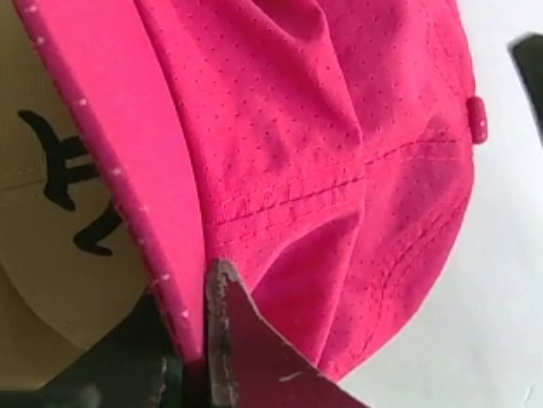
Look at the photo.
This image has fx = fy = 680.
[request] How far does the camera sit from the surface at [181, 269], in cm? Roughly is fine.
[reply] 10 centimetres
[request] What depth does the camera see the surface at [396, 299] at, in cm? Roughly is fine.
[reply] 20 centimetres
[request] In this image, is the surface at [228, 63] over 10 centimetres away from the camera? (Y/N)
[reply] Y
[request] Roughly how far is the surface at [405, 348] from the surface at [228, 63] in the actual scene, in cm? Roughly is fine.
[reply] 69 centimetres
